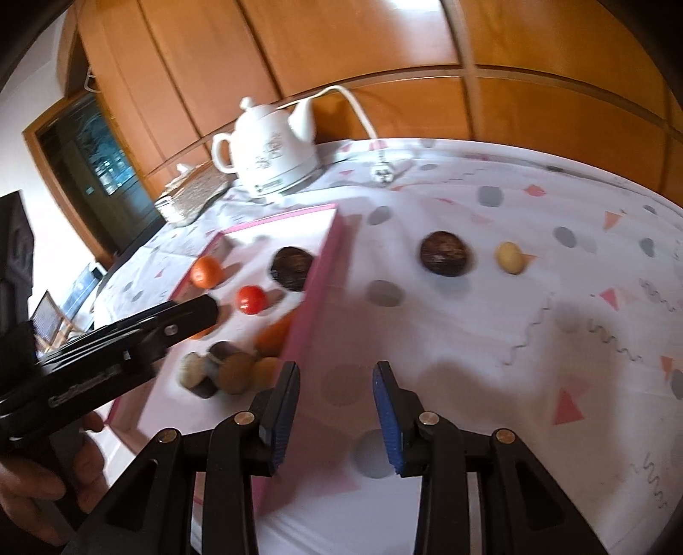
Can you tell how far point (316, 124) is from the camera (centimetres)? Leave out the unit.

46.0

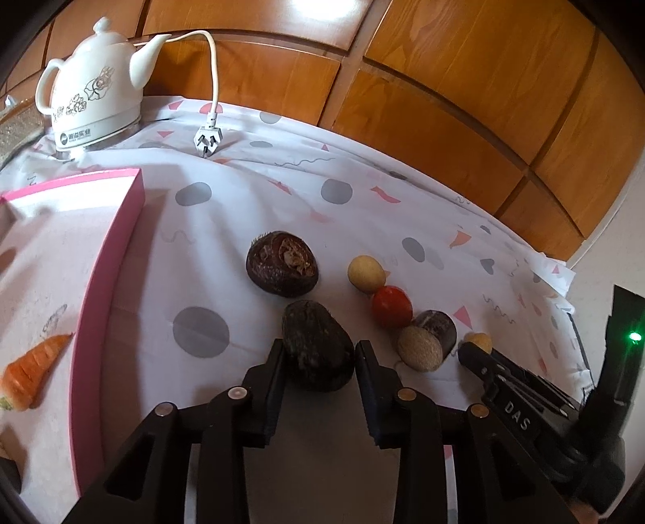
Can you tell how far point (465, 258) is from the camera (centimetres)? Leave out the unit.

27.5

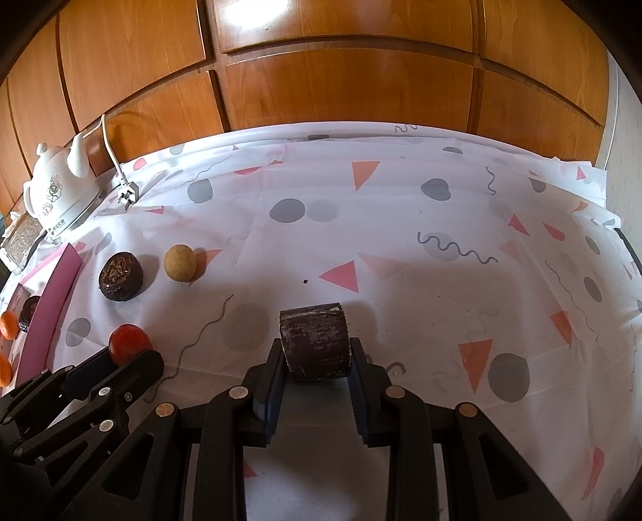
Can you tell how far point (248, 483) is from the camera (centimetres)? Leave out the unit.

8.0

